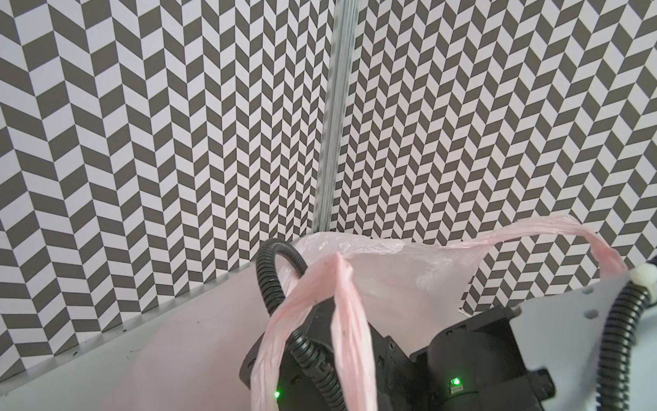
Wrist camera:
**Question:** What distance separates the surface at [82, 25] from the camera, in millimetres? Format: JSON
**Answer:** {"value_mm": 326}

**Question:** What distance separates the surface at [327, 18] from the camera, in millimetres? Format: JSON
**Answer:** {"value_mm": 579}

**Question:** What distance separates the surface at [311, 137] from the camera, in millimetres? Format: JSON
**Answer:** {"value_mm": 644}

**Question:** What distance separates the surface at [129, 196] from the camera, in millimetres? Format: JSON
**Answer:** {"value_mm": 400}

